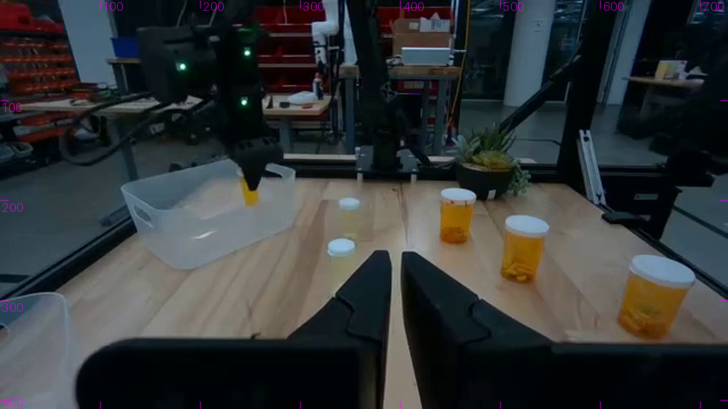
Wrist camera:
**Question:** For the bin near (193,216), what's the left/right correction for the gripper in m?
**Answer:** Estimate: 0.213 m left.

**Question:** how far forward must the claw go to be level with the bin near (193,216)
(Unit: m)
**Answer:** The bin near (193,216): 0.301 m.

